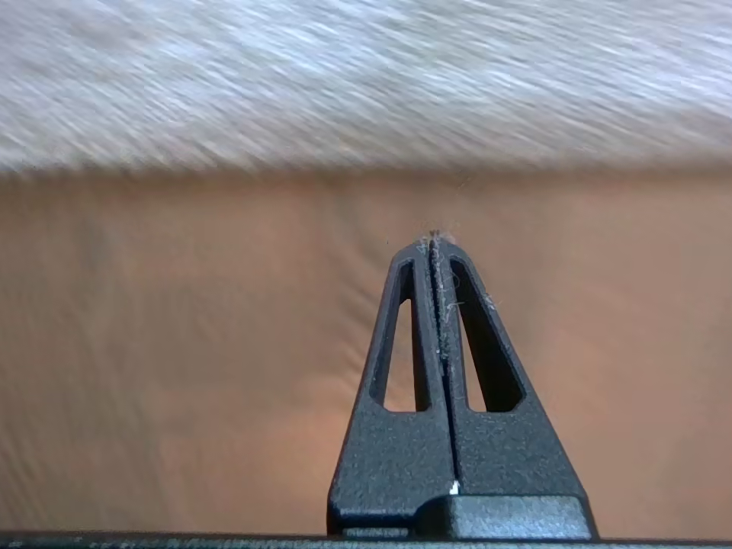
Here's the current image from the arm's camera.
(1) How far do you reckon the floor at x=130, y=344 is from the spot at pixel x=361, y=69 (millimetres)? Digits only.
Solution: 209
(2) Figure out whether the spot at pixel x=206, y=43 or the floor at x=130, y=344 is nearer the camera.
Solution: spot at pixel x=206, y=43
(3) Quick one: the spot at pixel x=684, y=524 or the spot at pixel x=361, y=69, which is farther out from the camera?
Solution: spot at pixel x=684, y=524
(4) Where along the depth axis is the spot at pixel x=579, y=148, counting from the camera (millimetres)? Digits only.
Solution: 259
